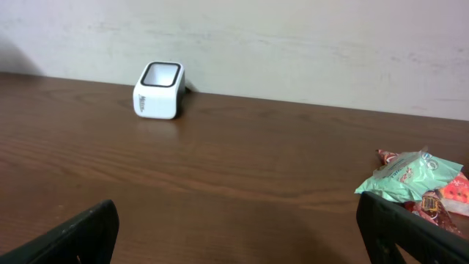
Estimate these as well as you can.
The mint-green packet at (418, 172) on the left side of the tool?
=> No.
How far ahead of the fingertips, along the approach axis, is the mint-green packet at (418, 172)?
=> 197 millimeters.
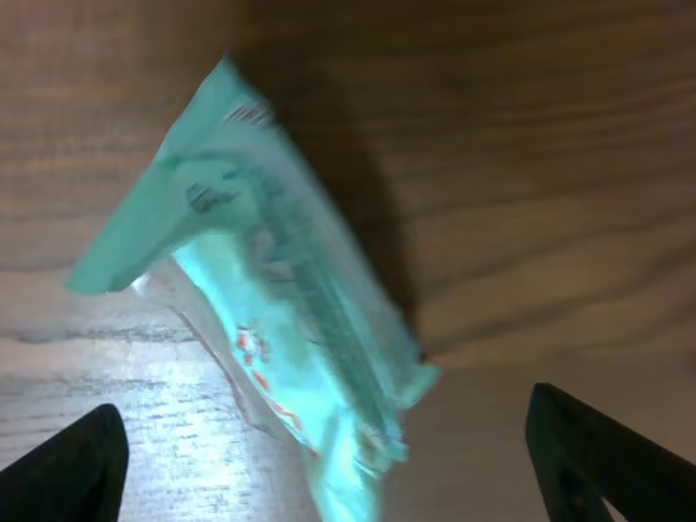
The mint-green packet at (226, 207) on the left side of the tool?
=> Yes.
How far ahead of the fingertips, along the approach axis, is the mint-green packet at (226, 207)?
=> 60 millimeters.
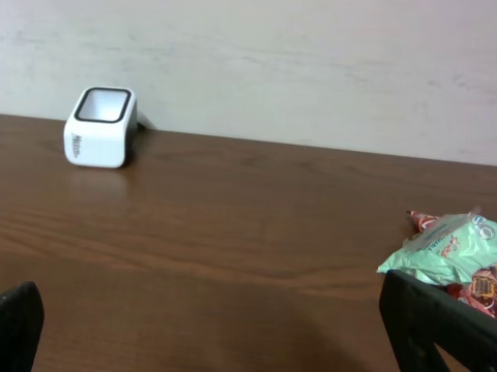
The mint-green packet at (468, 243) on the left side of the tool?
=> No.
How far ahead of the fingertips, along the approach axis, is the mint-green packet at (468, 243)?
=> 197 millimeters.
